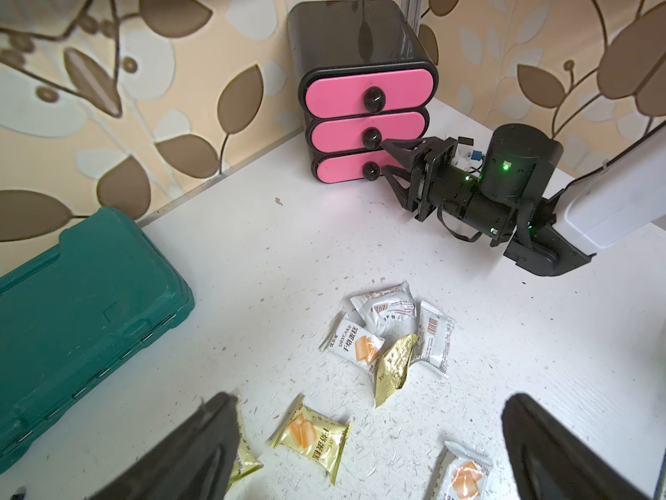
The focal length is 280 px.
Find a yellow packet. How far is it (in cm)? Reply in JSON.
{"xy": [309, 433], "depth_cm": 29.6}
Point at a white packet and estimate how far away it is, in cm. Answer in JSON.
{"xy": [464, 469], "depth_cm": 30.1}
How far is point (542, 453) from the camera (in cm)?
7.5
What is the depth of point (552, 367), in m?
0.36
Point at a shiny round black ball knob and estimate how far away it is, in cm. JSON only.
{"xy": [375, 96], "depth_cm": 38.1}
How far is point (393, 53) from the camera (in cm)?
38.1
